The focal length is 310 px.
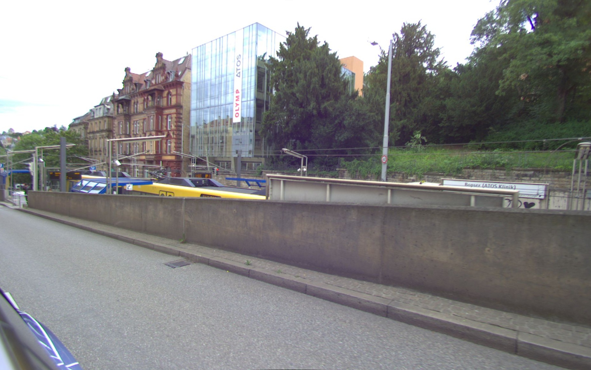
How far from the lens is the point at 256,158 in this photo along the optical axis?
39.1 meters

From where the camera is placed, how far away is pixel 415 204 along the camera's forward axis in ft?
12.3

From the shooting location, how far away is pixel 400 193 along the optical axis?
421cm

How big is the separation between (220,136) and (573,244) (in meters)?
38.2

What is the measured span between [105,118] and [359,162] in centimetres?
6087

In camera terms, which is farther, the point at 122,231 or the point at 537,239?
the point at 122,231

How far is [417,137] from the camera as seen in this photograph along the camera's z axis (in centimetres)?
2882

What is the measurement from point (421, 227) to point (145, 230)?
299 inches

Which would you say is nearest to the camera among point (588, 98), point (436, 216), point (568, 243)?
point (568, 243)

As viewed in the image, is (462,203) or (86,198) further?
(86,198)

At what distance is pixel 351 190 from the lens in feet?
15.4

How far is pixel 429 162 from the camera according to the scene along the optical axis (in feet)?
75.3

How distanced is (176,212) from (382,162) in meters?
23.0

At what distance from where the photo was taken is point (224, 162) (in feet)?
152

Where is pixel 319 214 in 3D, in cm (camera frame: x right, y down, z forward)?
(44, 46, 473)

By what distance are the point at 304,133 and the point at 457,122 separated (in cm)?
1402

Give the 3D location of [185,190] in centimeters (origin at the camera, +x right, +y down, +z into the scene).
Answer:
(-459, 28, 1338)

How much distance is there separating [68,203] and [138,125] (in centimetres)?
4605

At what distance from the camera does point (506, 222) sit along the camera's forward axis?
10.4ft

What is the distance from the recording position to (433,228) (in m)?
3.61

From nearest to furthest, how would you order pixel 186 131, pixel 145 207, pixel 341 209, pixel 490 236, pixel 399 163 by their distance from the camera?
pixel 490 236 < pixel 341 209 < pixel 145 207 < pixel 399 163 < pixel 186 131

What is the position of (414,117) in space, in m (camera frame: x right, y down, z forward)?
(12.32, -6.48, 30.64)

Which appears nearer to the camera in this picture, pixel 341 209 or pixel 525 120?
pixel 341 209
